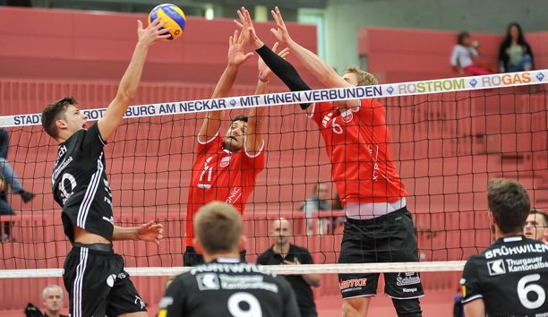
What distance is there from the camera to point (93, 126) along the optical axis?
463 inches

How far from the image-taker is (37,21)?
29.5 meters

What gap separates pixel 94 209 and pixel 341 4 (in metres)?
30.2

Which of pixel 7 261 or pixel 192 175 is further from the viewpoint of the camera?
pixel 7 261

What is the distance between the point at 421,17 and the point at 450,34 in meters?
4.97

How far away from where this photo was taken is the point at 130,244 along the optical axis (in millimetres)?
20955

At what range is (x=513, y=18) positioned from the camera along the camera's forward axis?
3929cm

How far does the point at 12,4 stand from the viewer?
30.0 m

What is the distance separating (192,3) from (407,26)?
589 cm

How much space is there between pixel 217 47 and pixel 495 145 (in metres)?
5.91

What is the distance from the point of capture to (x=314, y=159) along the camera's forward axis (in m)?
29.0

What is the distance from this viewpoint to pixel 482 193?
29.4 m

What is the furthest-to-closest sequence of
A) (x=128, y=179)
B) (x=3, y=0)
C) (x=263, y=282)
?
(x=3, y=0) → (x=128, y=179) → (x=263, y=282)

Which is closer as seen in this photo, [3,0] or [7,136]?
[7,136]

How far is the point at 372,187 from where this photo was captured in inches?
537

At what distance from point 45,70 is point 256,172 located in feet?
50.2

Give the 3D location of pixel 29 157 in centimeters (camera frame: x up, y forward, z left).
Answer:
(2, 2546, 392)

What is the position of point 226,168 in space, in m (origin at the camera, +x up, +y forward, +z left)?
(-0.10, 14.70, 0.45)

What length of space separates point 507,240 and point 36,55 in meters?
21.2

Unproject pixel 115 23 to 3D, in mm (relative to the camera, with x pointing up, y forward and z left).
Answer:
(2590, 30422, 3055)

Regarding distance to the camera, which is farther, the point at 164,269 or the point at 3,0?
the point at 3,0

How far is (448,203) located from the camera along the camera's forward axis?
2903 centimetres

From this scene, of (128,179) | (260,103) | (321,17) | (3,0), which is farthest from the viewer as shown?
(321,17)
